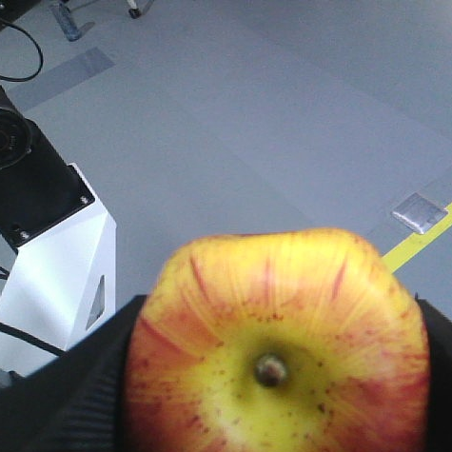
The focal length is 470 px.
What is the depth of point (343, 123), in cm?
171.1
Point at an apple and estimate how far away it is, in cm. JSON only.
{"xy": [278, 344], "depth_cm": 9.6}
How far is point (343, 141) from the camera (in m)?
1.646
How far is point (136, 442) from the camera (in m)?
0.093
